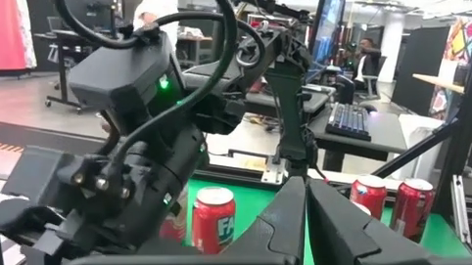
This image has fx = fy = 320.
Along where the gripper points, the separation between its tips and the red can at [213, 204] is 30 cm.
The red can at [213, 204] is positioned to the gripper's left.
